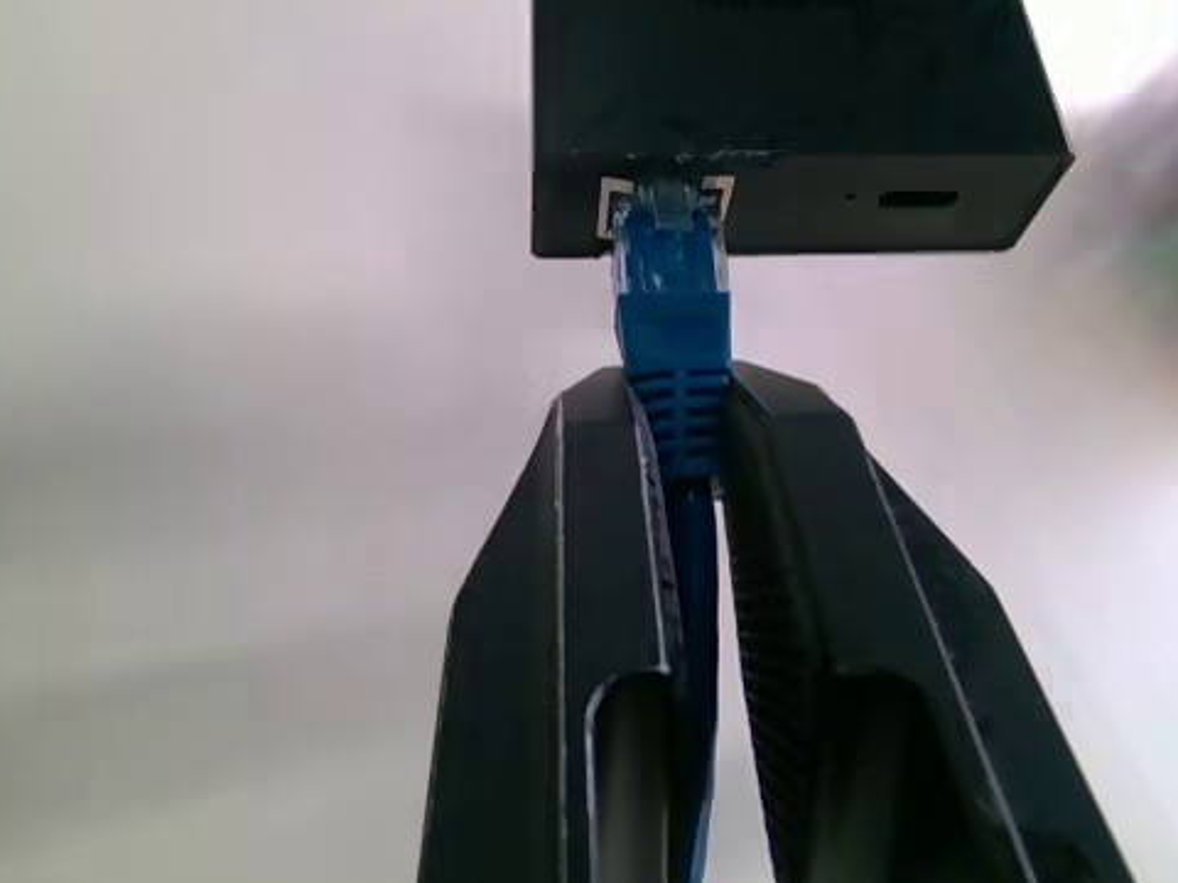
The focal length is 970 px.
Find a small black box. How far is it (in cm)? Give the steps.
Pixel: (784, 52)
Opposite edges: (534, 63), (1040, 59)
Size in the image = √((1040 - 534)² + (63 - 59)²) = 506 px
Physical size ≈ 5.5 cm
Depth = focal length · physical size / size in the image = 970 · 5.5 / 506 = 10.5 cm
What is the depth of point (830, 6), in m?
0.106
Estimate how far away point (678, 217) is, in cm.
10.2
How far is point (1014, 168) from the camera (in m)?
0.101
